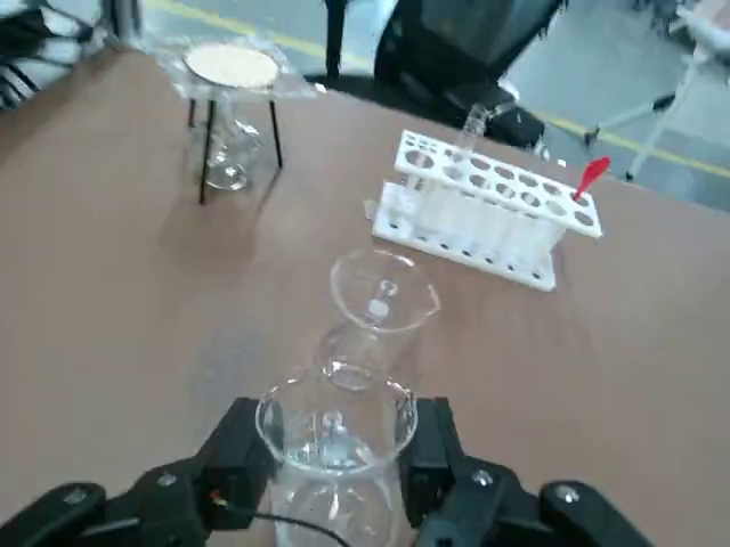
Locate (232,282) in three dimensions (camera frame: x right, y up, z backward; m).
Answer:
(-0.127, -0.004, -0.412)

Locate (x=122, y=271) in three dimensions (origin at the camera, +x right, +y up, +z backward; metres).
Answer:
(-0.218, 0.006, -0.388)

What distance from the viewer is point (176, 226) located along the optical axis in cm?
43.8

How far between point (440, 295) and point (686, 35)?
5.694 metres

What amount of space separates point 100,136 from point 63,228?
0.149 m

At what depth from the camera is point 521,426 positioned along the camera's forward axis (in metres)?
0.390

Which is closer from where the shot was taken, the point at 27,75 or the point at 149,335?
the point at 149,335

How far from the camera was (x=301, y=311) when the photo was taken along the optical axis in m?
0.409

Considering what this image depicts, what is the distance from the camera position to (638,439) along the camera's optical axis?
16.23 inches

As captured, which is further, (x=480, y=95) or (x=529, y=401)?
(x=480, y=95)

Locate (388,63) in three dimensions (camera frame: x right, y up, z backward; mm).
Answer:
(64, 693, -1413)

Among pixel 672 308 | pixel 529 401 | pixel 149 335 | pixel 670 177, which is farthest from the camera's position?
pixel 670 177

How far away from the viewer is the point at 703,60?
1935 millimetres

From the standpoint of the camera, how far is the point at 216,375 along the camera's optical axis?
35.0 centimetres

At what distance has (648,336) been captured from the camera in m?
0.508

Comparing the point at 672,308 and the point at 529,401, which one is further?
the point at 672,308

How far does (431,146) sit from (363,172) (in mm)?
130

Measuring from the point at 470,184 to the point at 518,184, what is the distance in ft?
0.195

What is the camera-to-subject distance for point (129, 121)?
52.3 centimetres

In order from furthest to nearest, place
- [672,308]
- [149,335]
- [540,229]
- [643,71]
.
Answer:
[643,71], [672,308], [540,229], [149,335]

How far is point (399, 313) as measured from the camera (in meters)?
0.376

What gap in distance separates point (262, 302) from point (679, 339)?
48.2 centimetres

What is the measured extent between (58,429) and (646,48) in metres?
5.342
